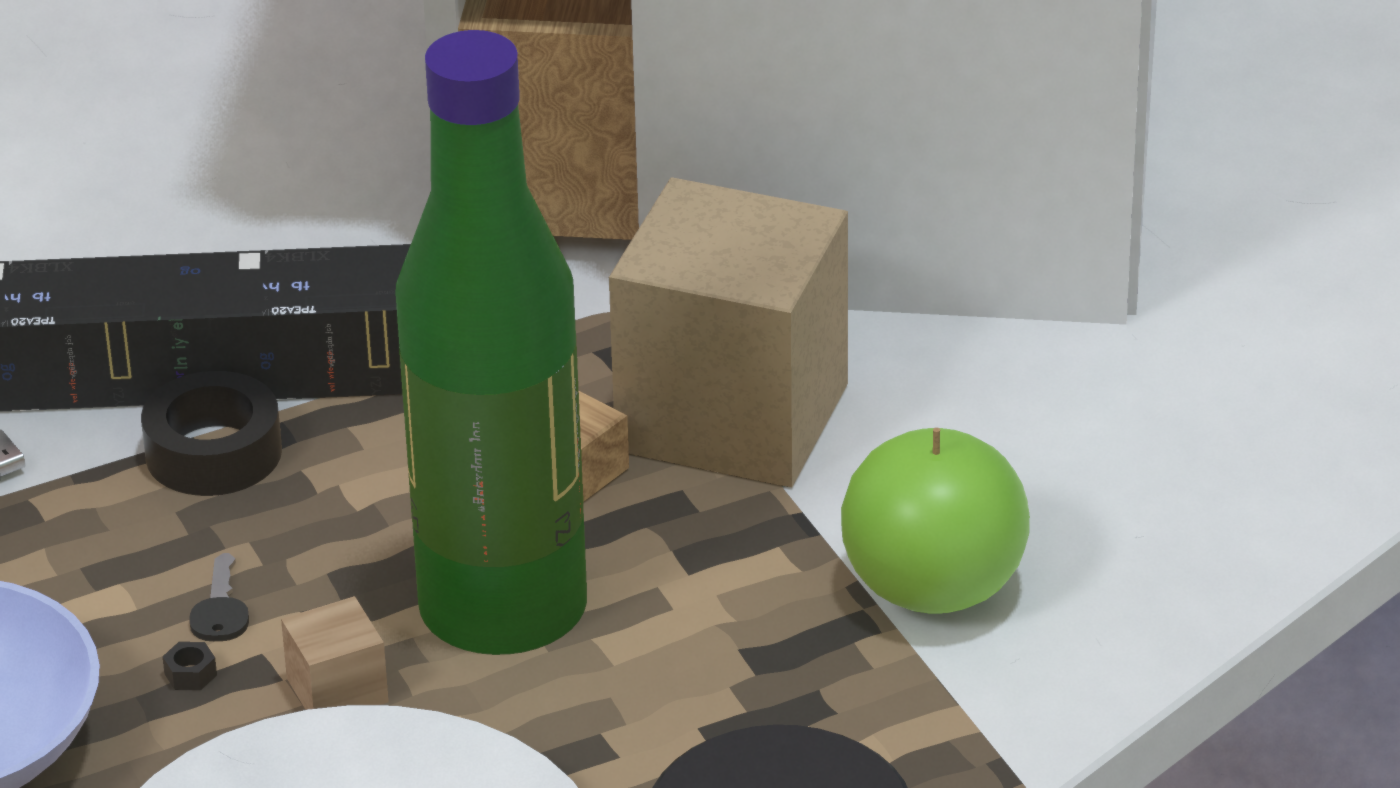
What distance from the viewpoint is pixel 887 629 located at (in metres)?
1.631

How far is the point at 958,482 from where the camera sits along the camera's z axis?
160.2 cm

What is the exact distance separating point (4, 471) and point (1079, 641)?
40.0cm

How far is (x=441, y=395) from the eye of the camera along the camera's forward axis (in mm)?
1558

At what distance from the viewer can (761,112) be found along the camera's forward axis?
5.669ft

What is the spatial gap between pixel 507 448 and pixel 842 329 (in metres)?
0.195

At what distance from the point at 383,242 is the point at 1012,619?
1.081 feet

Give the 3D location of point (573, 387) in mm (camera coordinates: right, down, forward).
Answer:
(-43, -2, 1578)

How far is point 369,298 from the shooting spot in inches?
67.79

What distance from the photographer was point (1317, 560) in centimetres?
165.7

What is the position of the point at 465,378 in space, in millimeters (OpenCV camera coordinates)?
(-78, -5, 1550)

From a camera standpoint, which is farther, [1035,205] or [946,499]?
[1035,205]

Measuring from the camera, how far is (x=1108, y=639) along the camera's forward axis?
1.625 meters

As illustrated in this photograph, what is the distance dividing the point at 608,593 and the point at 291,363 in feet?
0.546

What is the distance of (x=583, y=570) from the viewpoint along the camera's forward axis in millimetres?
1631

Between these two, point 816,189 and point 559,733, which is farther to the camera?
point 816,189
